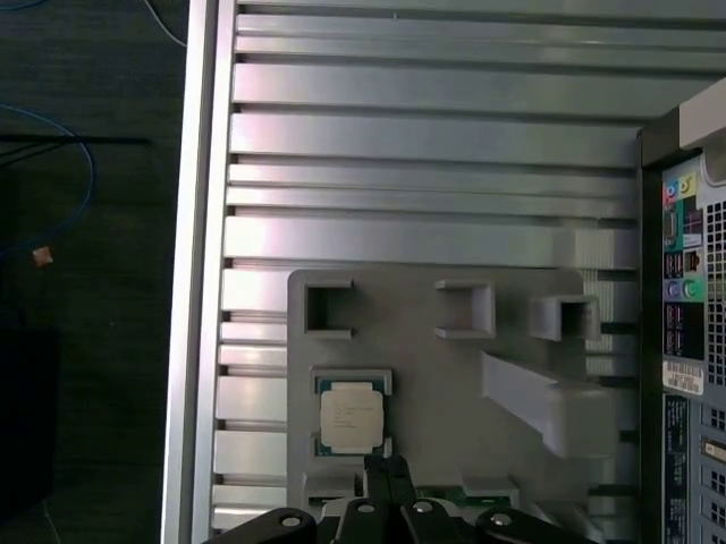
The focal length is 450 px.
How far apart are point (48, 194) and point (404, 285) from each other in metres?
1.275

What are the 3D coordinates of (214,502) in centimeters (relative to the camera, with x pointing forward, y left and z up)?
(32.8, 10.9, -16.6)

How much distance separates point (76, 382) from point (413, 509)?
1.343 m

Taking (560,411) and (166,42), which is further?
(166,42)

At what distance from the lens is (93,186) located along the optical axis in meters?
1.210

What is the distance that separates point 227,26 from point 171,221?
944 millimetres

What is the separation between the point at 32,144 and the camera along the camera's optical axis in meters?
1.115

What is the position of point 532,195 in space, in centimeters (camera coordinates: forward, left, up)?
(33.8, -12.8, 6.2)

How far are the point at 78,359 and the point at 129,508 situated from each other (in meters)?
0.414

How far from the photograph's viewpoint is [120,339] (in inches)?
46.59

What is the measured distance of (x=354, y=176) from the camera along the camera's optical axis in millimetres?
339

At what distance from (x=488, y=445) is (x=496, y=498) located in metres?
0.035

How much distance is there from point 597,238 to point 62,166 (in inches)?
53.50

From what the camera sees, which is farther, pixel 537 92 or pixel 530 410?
pixel 537 92

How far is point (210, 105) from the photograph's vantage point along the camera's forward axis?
13.69 inches

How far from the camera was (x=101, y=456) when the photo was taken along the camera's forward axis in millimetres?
1170

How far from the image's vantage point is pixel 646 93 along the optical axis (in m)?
0.341

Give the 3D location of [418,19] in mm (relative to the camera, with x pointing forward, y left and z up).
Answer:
(345, -42, 200)

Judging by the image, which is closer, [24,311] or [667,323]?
[667,323]

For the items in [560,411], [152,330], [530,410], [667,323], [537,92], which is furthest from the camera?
[152,330]

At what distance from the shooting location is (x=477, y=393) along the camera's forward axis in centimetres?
32.4

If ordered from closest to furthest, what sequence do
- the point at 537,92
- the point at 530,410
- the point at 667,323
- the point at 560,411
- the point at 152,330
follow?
the point at 560,411, the point at 530,410, the point at 667,323, the point at 537,92, the point at 152,330

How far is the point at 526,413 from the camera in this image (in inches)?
9.60
